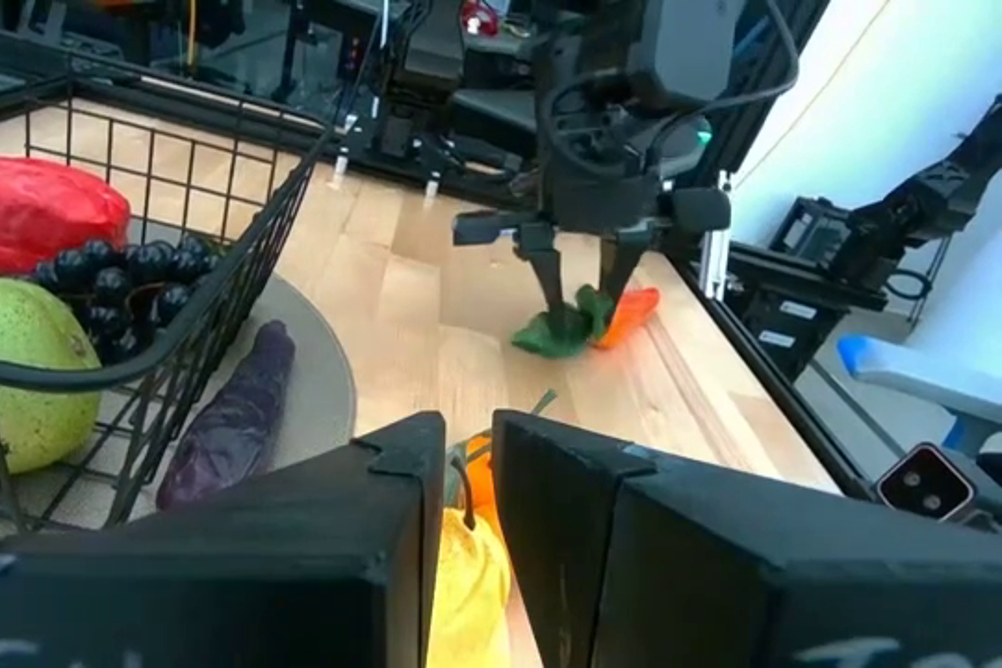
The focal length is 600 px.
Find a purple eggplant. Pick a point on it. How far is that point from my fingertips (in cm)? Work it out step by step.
Where the fingertips would meet: pixel (469, 445), depth ≈ 11.0 cm
Purple eggplant: pixel (229, 438), depth ≈ 24.6 cm
Ahead = object depth - fingertip depth = 24.6 - 11.0 = 13.6 cm
Right of the fingertips ≈ -8.5 cm
Down from the fingertips ≈ 2.1 cm
Distance = √(ahead² + right² + down²) = √(13.6² + (-8.5)² + 2.1²) = 16.2 cm
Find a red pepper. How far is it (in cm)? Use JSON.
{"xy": [47, 206], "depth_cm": 30.7}
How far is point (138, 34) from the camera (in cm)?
144.8
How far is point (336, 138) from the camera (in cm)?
65.1
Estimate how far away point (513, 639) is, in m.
0.256
